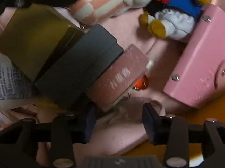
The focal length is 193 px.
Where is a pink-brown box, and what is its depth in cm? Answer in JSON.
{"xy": [121, 79], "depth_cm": 15.0}
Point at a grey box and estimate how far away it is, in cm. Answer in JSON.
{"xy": [80, 66], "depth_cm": 14.9}
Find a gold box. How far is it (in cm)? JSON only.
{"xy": [36, 38], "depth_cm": 14.9}
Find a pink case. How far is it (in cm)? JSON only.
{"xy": [206, 59], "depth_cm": 18.1}
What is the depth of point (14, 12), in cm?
15.6
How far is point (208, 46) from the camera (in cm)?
17.7
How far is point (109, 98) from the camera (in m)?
0.150
